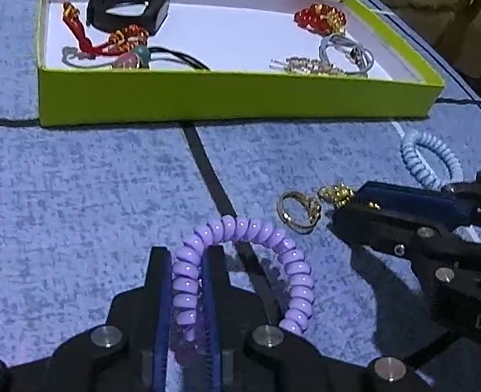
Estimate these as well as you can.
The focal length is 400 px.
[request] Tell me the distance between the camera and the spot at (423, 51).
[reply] 15.4 inches
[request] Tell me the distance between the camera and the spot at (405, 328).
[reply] 6.5 inches
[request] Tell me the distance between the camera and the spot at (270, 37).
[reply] 11.7 inches
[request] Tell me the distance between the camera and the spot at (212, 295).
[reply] 3.7 inches
